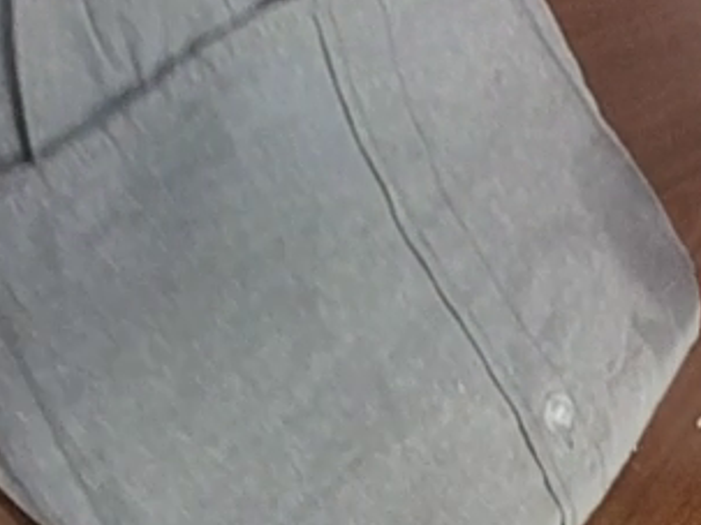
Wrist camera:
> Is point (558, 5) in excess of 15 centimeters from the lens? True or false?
true
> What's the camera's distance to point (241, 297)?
17.9 centimeters
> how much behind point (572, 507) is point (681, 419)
10.1 centimeters
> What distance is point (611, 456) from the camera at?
24.6 centimeters
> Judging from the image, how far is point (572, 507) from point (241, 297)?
12.8 centimeters
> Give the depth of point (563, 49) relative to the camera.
28.4 centimeters
